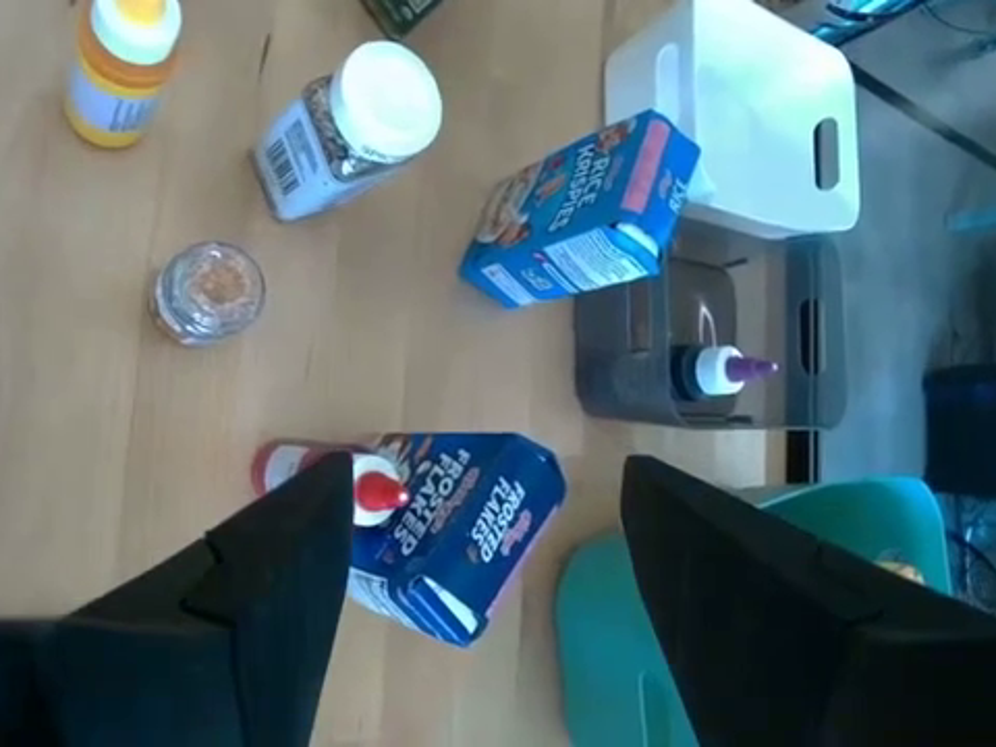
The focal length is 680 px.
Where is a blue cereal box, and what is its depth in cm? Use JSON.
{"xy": [575, 225], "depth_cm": 32.8}
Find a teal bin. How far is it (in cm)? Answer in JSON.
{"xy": [876, 517], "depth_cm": 48.1}
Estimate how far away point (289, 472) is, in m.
0.301
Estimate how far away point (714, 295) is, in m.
0.537
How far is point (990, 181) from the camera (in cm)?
309.6
